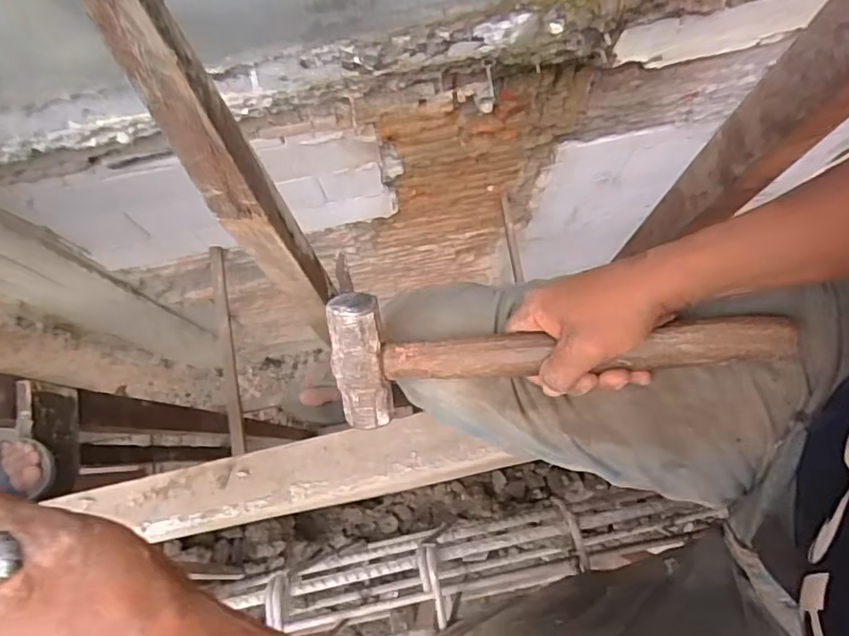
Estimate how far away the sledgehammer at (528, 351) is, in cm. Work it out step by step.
Edge pixels: (340, 399), (791, 321)
True size parallel to the image plane ≈ 31.8 cm
Size in the image = √((791 - 340)² + (399 - 321)²) = 458 px
Focal length ≈ 590 px
Distance from the camera = focal length × true size / size in the image = 590 × 31.8 / 458 = 41.0 cm
